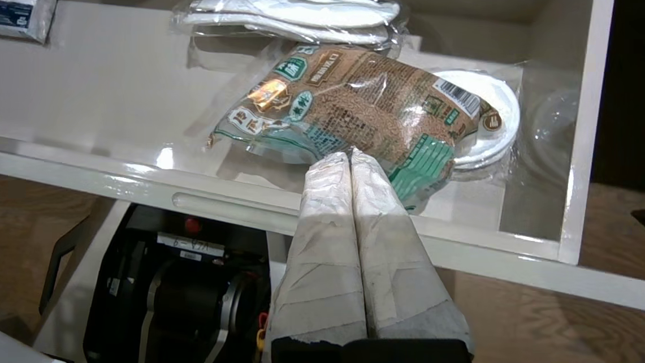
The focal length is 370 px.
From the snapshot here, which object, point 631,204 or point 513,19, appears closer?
point 513,19

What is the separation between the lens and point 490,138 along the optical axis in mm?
392

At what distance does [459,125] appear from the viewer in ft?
1.12

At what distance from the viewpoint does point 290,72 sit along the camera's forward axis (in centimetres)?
39.7

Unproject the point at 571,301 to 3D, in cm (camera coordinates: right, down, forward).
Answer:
(53.8, 26.0, 78.1)

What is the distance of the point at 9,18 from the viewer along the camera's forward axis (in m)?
0.53

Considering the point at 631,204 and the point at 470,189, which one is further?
the point at 631,204

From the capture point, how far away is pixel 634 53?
0.82 metres

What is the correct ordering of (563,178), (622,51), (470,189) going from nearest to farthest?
(563,178) → (470,189) → (622,51)

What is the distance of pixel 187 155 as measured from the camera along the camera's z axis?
500 millimetres

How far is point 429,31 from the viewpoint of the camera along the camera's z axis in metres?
0.47

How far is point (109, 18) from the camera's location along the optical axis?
1.794 feet

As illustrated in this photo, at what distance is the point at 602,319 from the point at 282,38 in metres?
0.86

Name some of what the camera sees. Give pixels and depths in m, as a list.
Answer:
- green-and-brown packet [361,103]: 0.367 m

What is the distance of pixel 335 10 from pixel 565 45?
0.745ft

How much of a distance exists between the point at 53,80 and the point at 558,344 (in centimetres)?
106.6

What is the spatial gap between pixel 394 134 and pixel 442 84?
6.9 cm

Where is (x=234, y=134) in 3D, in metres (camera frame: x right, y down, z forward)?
(-0.091, -0.048, 0.377)
